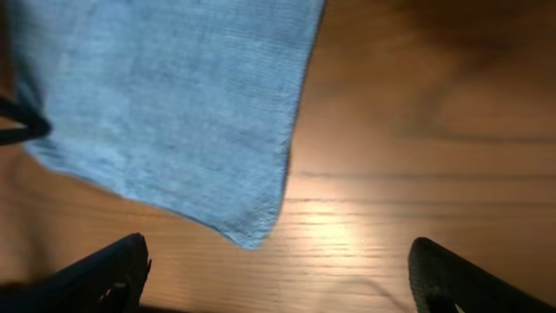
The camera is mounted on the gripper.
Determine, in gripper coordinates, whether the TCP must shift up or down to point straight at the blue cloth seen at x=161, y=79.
Shift up.
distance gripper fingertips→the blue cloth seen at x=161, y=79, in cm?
My estimate: 18.5 cm.
